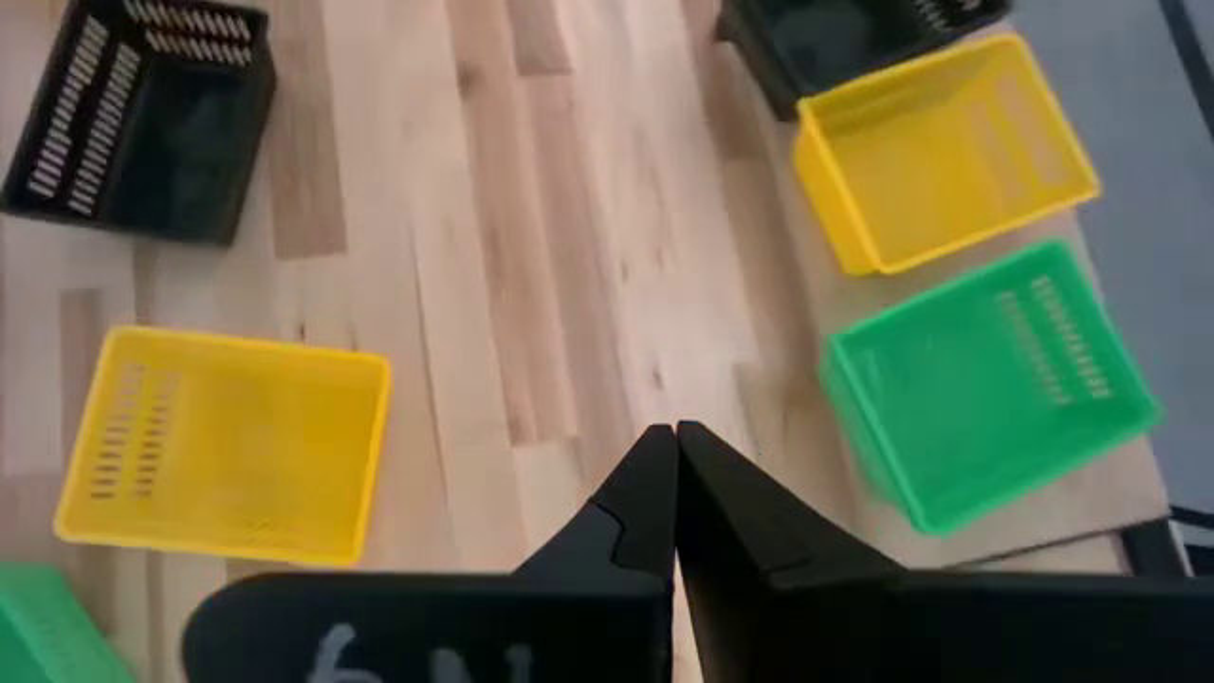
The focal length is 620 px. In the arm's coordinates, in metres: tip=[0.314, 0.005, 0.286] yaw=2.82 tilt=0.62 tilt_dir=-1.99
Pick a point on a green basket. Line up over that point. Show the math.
Green basket: pixel (983, 386)
Spot straight below the gripper: (599, 492)
Error right in the image ≈ 0.243 m
Error up in the image ≈ 0.066 m
Image right, in the arm's axes = (cos(yaw), sin(yaw)) = (cos(2.82), sin(2.82)) = (-0.949, 0.316)
Image up, in the arm's axes = (-sin(yaw), cos(yaw)) = (-0.316, -0.949)
Move = error right × image right + error up × image up = 0.243 × (-0.949, 0.316) + 0.066 × (-0.316, -0.949) = (-0.251, 0.014) m
Target = tip + move = (0.314, 0.005) + (-0.251, 0.014) = (0.063, 0.019) m
Length of the move = √((-0.251)² + 0.014²) = 0.251 m
Lined up to begin with (within 0.02 m)? 0.251 ≥ 0.02, so no
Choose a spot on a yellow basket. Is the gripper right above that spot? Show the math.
Yellow basket: pixel (941, 158)
Spot straight below the gripper: (599, 492)
Error right in the image ≈ 0.235 m
Error up in the image ≈ 0.227 m
Image right, in the arm's axes = (cos(yaw), sin(yaw)) = (cos(2.82), sin(2.82)) = (-0.949, 0.316)
Image up, in the arm's axes = (-sin(yaw), cos(yaw)) = (-0.316, -0.949)
Move = error right × image right + error up × image up = 0.235 × (-0.949, 0.316) + 0.227 × (-0.316, -0.949) = (-0.295, -0.141) m
Target = tip + move = (0.314, 0.005) + (-0.295, -0.141) = (0.019, -0.136) m
Length of the move = √((-0.295)² + (-0.141)²) = 0.327 m
Lined up (within 0.02 m)? 0.327 ≥ 0.02, so no
